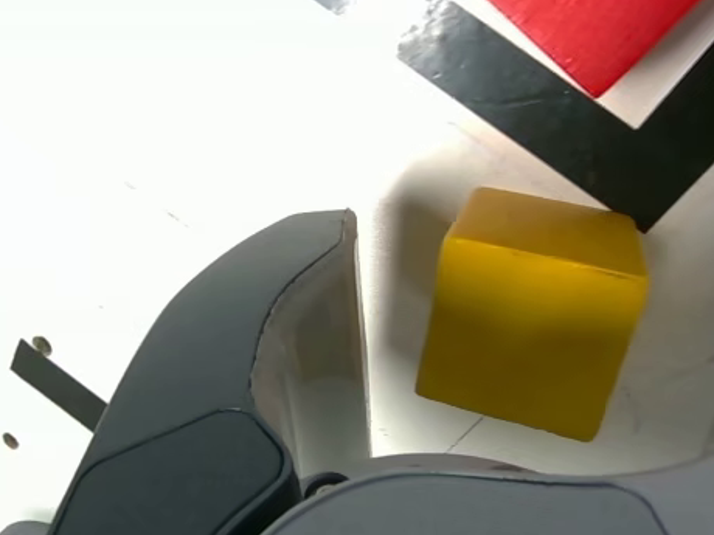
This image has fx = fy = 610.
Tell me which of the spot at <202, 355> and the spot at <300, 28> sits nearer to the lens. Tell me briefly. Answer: The spot at <202, 355>, I think.
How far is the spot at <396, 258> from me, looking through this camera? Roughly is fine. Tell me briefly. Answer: 173 mm or so.
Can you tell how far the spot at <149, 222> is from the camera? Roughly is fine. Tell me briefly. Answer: The camera is 197 mm from the spot at <149, 222>.
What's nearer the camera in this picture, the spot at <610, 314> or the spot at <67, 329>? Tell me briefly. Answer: The spot at <610, 314> is closer.
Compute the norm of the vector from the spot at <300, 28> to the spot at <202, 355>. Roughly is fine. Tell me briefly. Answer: About 105 mm, straight-line.
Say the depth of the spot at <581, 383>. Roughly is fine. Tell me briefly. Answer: 125 mm or so.
